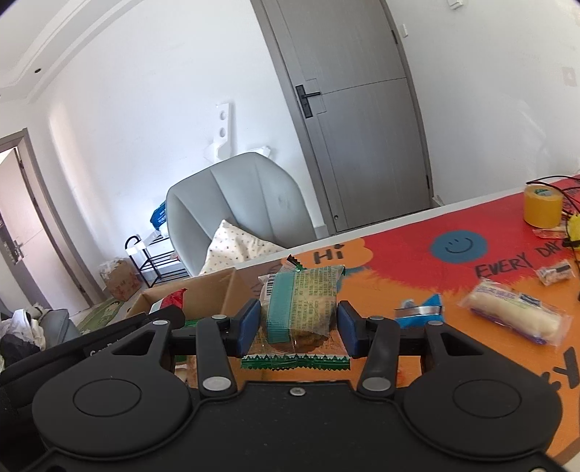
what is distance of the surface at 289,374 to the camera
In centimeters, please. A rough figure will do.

Roughly 24 centimeters.

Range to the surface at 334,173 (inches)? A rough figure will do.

Roughly 73 inches.

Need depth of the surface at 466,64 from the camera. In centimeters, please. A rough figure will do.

Roughly 82 centimeters.

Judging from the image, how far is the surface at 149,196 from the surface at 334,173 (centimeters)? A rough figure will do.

Roughly 147 centimeters.

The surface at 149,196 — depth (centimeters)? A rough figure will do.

Roughly 201 centimeters.

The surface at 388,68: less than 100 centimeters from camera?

No.

